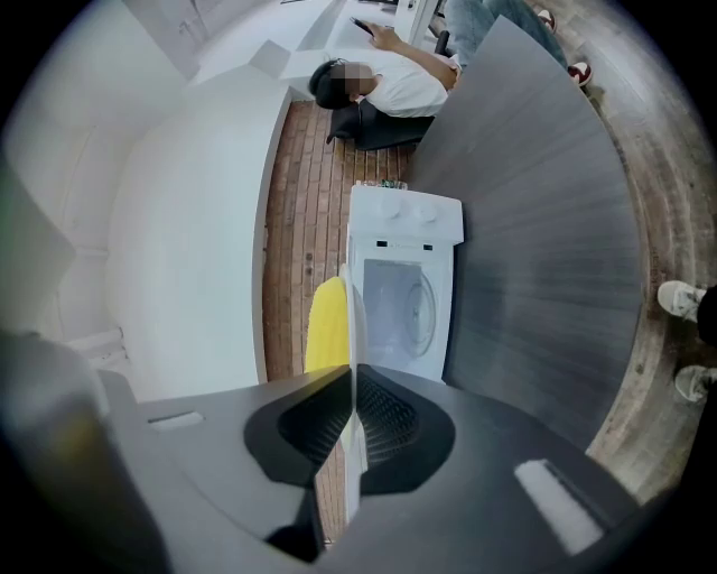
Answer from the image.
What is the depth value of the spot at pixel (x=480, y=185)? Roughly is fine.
27 cm.
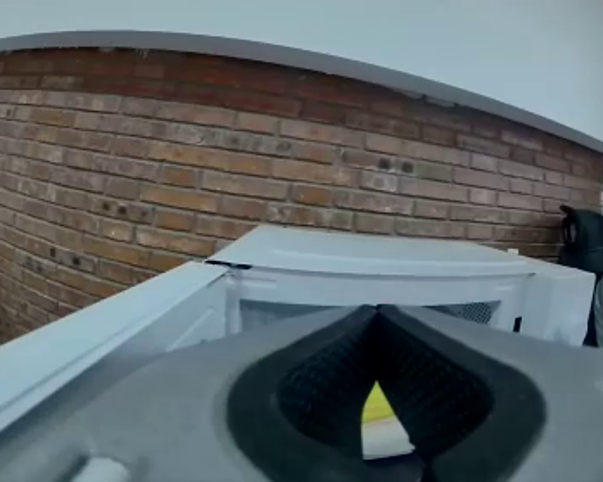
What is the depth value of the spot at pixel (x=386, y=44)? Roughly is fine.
51 cm.
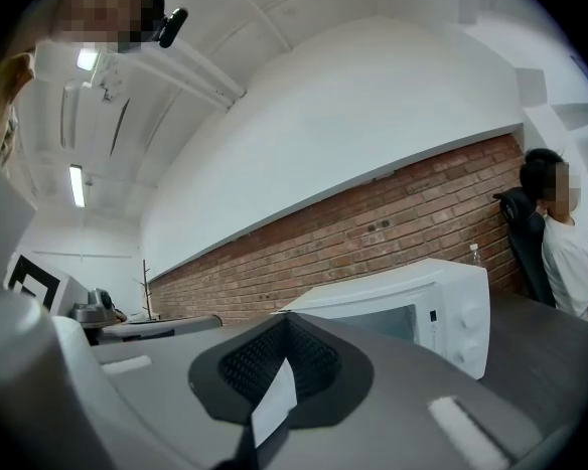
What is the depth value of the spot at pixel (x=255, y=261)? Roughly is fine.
104 cm.
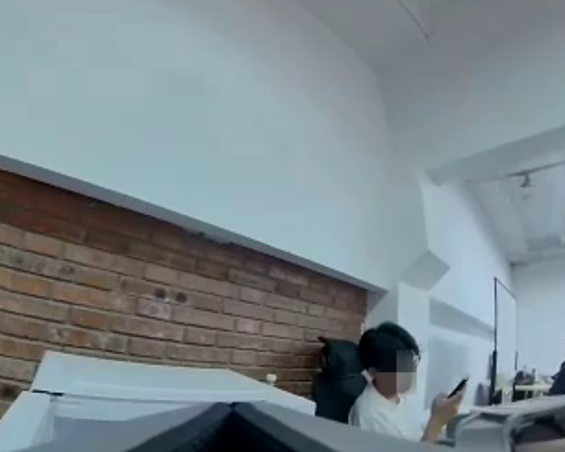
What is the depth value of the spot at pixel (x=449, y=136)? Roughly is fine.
158 cm.
